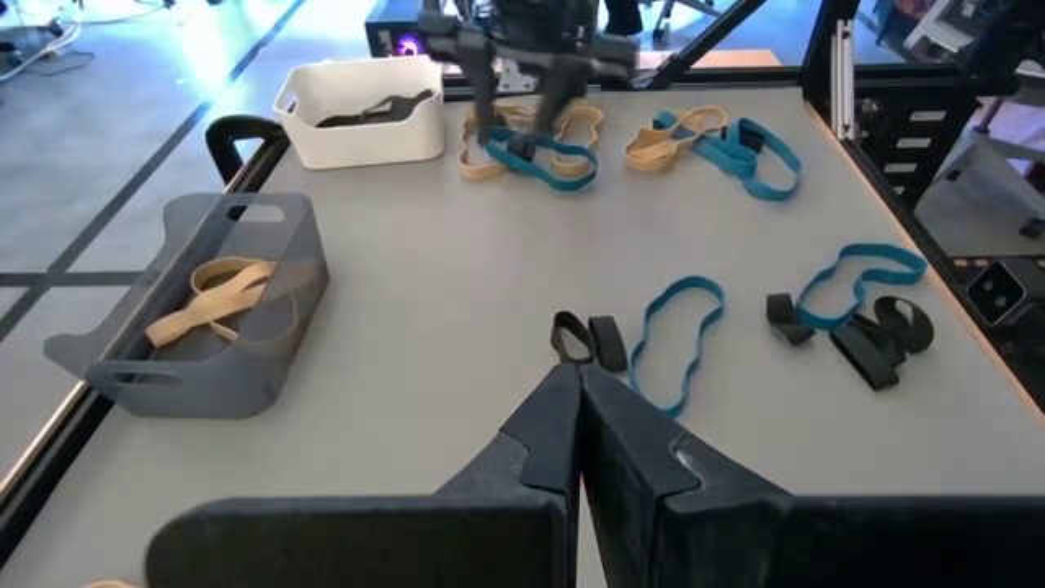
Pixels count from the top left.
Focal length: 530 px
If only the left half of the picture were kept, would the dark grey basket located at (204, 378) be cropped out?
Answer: no
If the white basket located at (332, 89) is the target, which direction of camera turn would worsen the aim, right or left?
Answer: right
